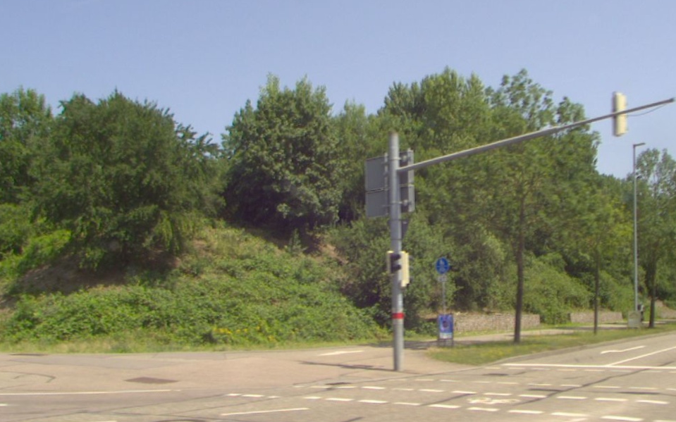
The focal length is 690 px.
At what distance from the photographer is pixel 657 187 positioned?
137 ft

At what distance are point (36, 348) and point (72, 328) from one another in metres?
2.31

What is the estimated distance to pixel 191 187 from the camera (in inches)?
1242

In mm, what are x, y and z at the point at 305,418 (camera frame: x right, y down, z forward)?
(-460, 2823, 9577)

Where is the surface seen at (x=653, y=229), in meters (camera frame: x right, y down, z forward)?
(21.50, 1.18, 46.64)

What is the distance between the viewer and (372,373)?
17385mm

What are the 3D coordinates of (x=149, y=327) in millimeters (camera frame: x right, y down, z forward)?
(-7280, 4356, 26794)

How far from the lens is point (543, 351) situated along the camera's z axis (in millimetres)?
23288

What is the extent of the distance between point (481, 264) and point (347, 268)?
33.1 ft

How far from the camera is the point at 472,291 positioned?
1787 inches

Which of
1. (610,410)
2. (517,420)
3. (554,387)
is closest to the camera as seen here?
(517,420)

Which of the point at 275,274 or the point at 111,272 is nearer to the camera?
the point at 111,272

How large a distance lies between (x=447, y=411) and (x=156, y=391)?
21.9ft

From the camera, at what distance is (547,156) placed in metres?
28.8

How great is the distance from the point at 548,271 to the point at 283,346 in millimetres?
40064

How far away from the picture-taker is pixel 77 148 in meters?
31.4

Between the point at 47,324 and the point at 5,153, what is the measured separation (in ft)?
62.9

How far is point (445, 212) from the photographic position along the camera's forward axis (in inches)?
1022

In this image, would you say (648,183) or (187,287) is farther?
(648,183)

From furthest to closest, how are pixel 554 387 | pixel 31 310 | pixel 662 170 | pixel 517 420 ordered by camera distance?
pixel 662 170, pixel 31 310, pixel 554 387, pixel 517 420

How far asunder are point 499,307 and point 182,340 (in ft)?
85.9

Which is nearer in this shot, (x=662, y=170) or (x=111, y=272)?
(x=111, y=272)

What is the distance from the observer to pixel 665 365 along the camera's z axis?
18320 mm
